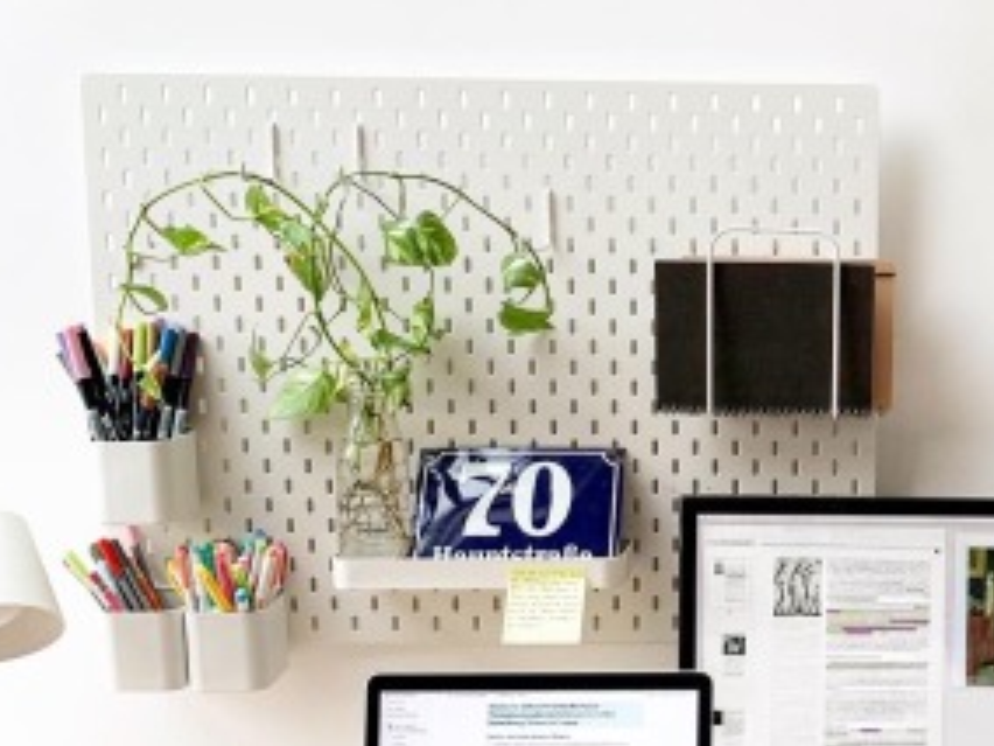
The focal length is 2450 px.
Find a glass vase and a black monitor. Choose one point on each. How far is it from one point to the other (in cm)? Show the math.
Glass vase: pixel (372, 481), depth ≈ 224.2 cm
Black monitor: pixel (946, 677), depth ≈ 222.9 cm
Difference across the image ≈ 55.3 cm
Depth difference = 224.2 - 222.9 = 1.3 cm
Straight-line distance = sqrt(difference across the image^2 + depth difference^2) = sqrt(55.3^2 + 1.3^2) = 55.3 cm
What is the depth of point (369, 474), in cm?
224.3
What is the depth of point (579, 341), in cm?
227.4
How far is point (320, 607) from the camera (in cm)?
229.0
